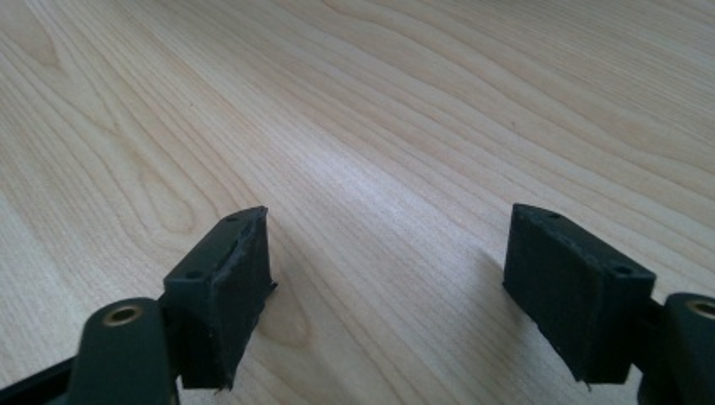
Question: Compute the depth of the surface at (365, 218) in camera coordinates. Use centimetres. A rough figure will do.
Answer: approximately 12 cm

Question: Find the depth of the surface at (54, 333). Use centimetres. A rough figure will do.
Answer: approximately 10 cm

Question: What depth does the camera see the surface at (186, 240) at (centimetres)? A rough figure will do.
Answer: approximately 11 cm

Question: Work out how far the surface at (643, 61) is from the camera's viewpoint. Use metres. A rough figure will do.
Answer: approximately 0.15 m

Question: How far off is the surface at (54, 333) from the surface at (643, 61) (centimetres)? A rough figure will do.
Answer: approximately 23 cm

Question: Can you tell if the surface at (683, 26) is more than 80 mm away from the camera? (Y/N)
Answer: Y

